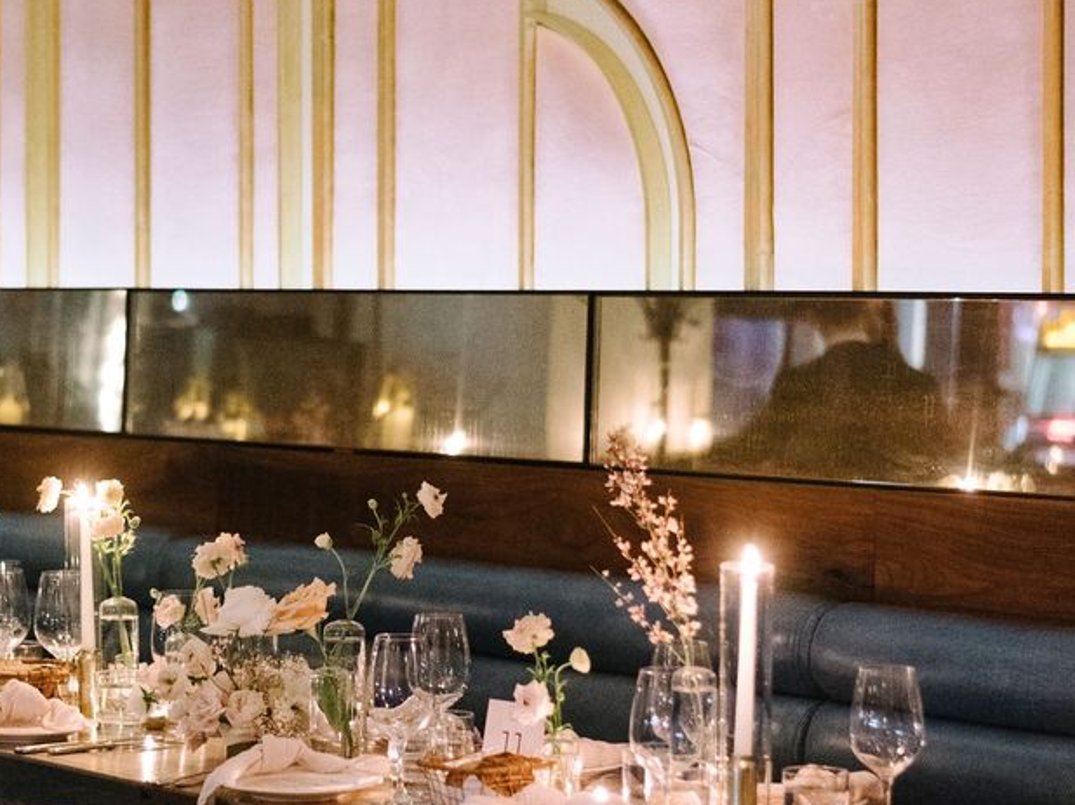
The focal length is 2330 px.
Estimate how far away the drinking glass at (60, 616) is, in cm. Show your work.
Opposite edges: (59, 569), (62, 663)
True size ~ 16.4 cm
Apparent size = sqrt((62 - 59)**2 + (663 - 569)**2) = 94 px
Depth = focal length * true size / apparent size = 2330 * 16.4 / 94 = 406.5 cm
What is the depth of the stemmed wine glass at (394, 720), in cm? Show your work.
Opposite edges: (397, 633), (397, 786)
True size ~ 22.7 cm
Apparent size = 786 - 633 = 153 px
Depth = focal length * true size / apparent size = 2330 * 22.7 / 153 = 345.7 cm
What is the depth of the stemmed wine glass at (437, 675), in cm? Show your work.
Opposite edges: (430, 610), (447, 742)
True size ~ 19.8 cm
Apparent size = sqrt((447 - 430)**2 + (742 - 610)**2) = 133 px
Depth = focal length * true size / apparent size = 2330 * 19.8 / 133 = 346.9 cm
